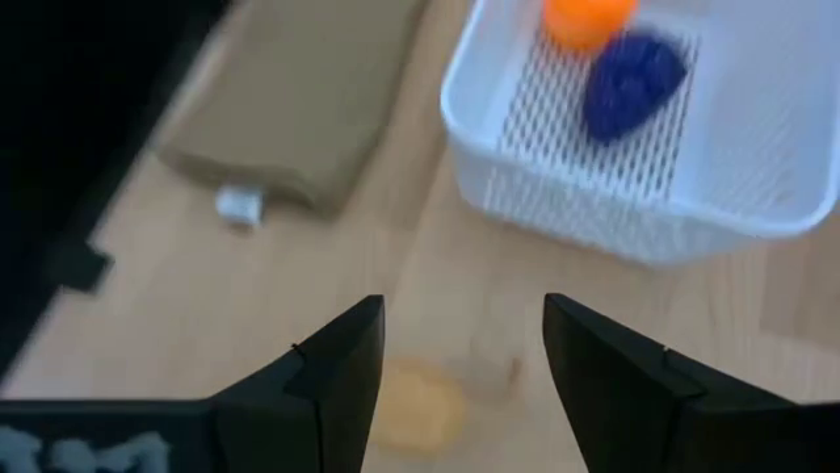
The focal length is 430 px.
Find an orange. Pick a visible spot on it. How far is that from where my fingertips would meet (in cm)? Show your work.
Where the fingertips would meet: at (462, 311), depth: about 10.9 cm
Orange: at (584, 21), depth: about 24.5 cm
Forward = object depth - fingertip depth = 24.5 - 10.9 = 13.6 cm
Right of the fingertips: about 8.5 cm
Down from the fingertips: about -14.5 cm
Straight-line distance = sqrt(forward^2 + right^2 + down^2) = sqrt(13.6^2 + 8.5^2 + (-14.5)^2) = 21.6 cm
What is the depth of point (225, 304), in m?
0.237
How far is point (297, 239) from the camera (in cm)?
24.6
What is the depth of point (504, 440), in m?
0.208
